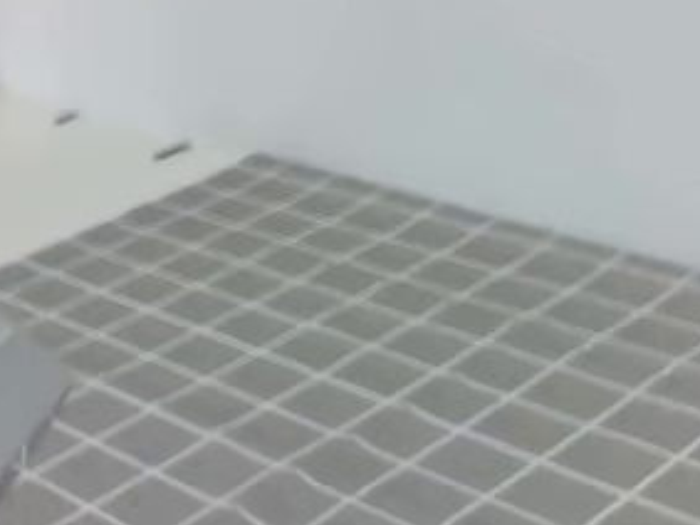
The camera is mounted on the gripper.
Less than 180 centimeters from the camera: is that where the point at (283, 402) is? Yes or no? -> yes
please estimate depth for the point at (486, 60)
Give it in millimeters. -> Estimated at 911 millimeters.
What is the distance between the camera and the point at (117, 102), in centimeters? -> The depth is 119 centimeters.
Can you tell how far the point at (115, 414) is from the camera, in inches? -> Its depth is about 29 inches.
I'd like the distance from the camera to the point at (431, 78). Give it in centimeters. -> 95 centimeters, roughly.
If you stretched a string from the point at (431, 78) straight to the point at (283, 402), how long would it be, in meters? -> Around 0.28 meters, point to point.
